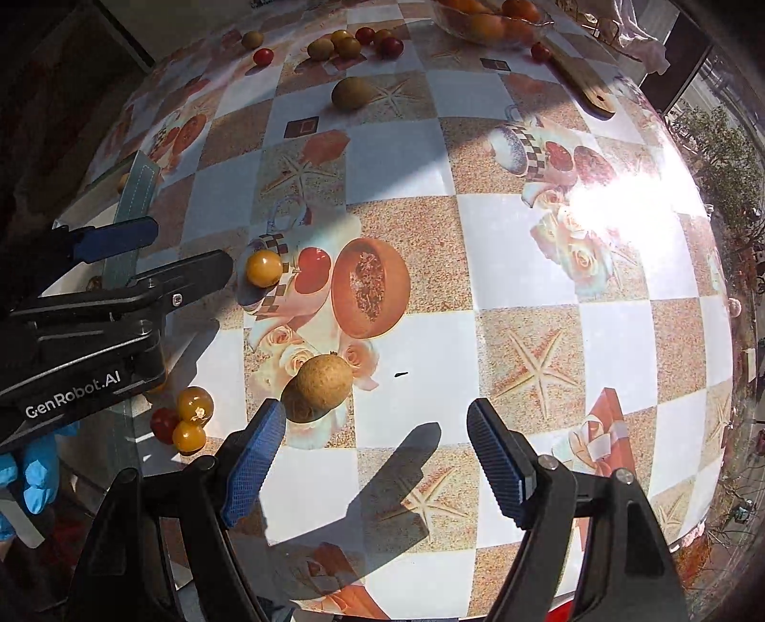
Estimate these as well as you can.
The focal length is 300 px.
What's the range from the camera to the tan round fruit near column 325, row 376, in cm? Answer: 12 centimetres
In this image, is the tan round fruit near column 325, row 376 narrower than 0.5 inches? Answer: no
